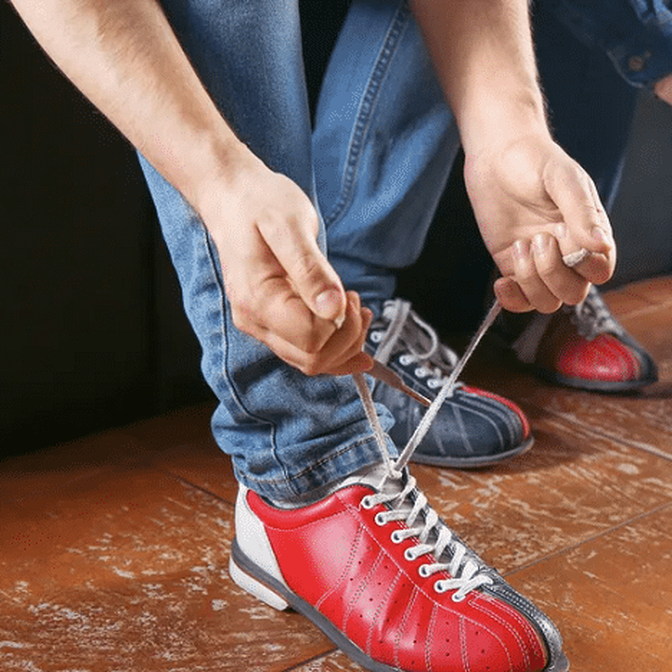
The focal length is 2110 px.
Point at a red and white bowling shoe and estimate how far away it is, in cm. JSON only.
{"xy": [395, 588], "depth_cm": 161.4}
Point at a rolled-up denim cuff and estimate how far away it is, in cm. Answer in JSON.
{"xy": [654, 50], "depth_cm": 199.7}
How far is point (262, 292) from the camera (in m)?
1.363
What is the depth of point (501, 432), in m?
1.935
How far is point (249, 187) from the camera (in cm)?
137.9
